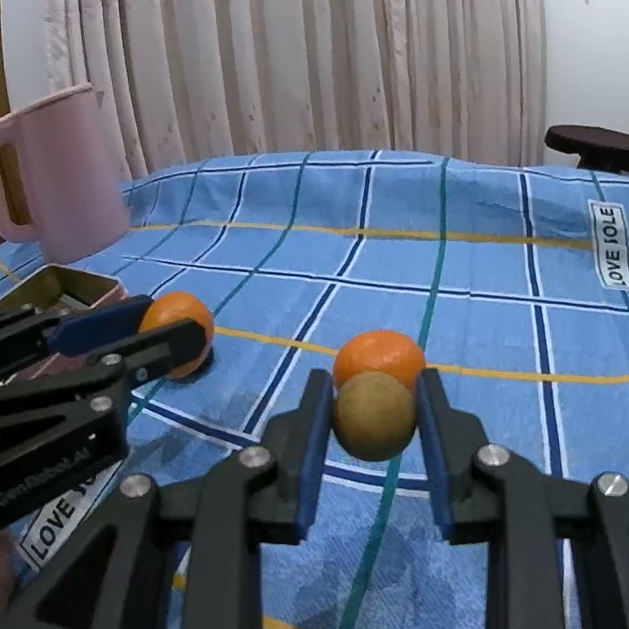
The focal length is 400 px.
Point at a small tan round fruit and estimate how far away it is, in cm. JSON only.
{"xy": [373, 412], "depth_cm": 10.7}
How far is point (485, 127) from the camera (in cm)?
192.6
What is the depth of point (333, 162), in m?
0.414
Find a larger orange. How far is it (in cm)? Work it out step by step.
Location: (387, 351)
Edges: (335, 358), (426, 362)
Apparent size = √((426 - 335)² + (362 - 358)²) = 91 px
Actual size ≈ 4.6 cm
Depth = focal length × actual size / apparent size = 400 × 4.6 / 91 = 20.2 cm
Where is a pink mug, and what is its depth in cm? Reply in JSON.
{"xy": [69, 175], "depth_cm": 37.0}
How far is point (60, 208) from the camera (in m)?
0.377
